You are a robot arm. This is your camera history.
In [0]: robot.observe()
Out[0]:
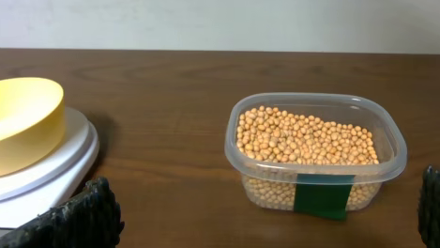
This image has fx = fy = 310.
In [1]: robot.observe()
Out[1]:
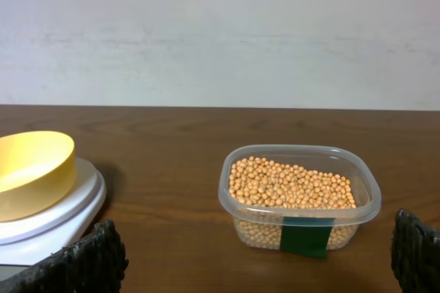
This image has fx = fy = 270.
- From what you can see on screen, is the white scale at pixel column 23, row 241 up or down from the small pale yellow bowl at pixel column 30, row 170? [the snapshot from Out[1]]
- Down.
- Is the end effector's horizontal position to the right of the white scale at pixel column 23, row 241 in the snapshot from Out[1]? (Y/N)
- Y.
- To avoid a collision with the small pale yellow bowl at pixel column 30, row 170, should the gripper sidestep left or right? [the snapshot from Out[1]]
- Right.
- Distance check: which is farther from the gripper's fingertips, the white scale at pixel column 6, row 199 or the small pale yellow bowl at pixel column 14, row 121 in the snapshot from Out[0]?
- The small pale yellow bowl.
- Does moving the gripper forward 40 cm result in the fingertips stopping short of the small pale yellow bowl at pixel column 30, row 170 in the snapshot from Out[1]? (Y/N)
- N.
